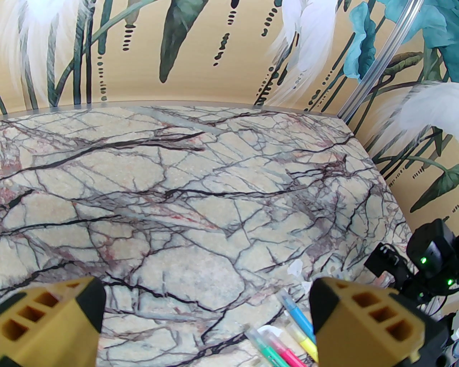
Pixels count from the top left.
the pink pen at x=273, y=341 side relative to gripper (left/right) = Right
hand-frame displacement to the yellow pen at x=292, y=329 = Right: 12.7 cm; down: 23.2 cm; forward: 7.3 cm
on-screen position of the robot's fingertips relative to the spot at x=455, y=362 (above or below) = Above
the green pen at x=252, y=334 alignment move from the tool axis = Right: 6.4 cm; down: 20.9 cm
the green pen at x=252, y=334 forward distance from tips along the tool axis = 6.6 cm
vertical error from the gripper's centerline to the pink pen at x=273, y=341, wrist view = Down: 22.0 cm
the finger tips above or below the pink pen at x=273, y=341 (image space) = Above
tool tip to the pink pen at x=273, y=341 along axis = 5.5 cm
